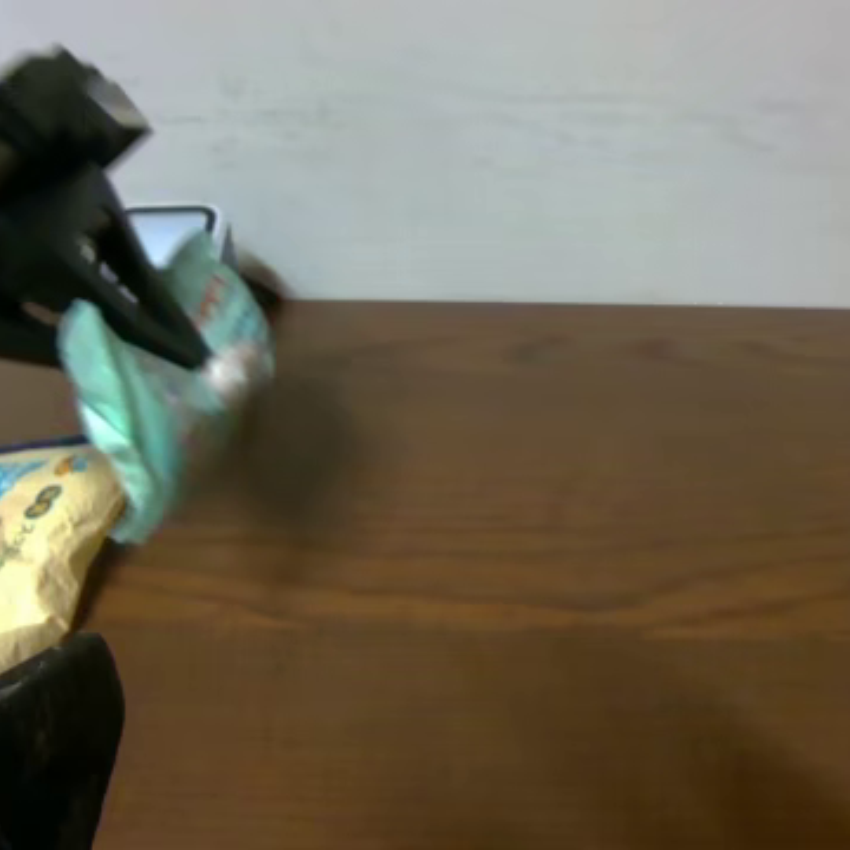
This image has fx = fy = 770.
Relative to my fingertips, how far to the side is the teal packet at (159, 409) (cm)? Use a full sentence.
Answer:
The arm's lateral step to align the jaws with the teal packet at (159, 409) is 11.3 centimeters to the left.
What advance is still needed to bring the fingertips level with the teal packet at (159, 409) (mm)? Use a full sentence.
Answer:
The approach depth from the fingertips to the teal packet at (159, 409) is about 159 millimeters.
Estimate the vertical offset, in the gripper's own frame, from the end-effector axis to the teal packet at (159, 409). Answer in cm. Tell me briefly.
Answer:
The gripper should go 3.0 centimeters down.
